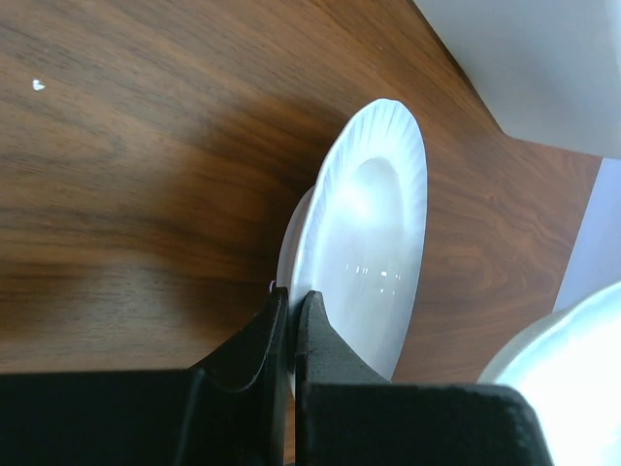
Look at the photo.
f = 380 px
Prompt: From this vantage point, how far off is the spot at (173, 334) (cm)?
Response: roughly 19 centimeters

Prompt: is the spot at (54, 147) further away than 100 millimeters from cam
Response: yep

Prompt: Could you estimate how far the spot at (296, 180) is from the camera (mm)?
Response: roughly 219 millimeters

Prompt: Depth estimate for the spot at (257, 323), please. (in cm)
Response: roughly 11 centimeters

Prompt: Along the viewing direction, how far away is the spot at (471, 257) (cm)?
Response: roughly 40 centimeters

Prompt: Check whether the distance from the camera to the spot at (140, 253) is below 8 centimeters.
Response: nope

